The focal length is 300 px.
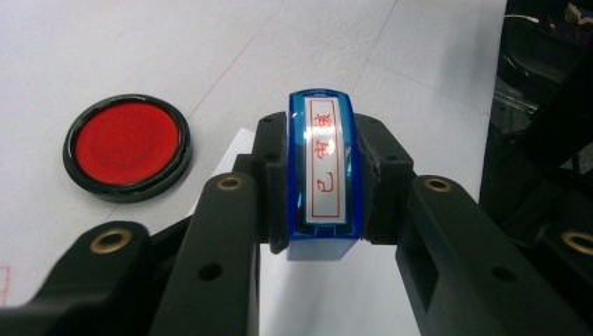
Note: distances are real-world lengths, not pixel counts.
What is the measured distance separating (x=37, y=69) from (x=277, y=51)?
0.553ft

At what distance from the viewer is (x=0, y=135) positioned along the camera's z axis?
181 mm

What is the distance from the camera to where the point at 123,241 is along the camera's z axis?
0.061 m

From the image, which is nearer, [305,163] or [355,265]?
[305,163]

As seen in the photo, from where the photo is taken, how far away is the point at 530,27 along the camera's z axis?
705 mm

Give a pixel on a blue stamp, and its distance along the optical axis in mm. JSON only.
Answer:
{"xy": [323, 174], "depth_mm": 94}

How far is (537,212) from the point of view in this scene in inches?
10.66

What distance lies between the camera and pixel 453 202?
72mm

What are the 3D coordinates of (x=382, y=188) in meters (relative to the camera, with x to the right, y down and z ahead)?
(0.024, 0.006, 0.086)

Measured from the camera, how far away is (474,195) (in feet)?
0.671

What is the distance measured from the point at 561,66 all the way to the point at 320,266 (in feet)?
2.593

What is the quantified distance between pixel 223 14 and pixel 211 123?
112 millimetres

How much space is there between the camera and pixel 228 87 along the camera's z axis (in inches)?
8.63

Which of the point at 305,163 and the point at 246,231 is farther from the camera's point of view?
the point at 305,163

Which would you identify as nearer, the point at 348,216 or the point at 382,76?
the point at 348,216

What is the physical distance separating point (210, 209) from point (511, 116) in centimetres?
139.5

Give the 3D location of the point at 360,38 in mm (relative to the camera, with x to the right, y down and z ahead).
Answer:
(55, -113, 264)

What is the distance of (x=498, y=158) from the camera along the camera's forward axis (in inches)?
11.22
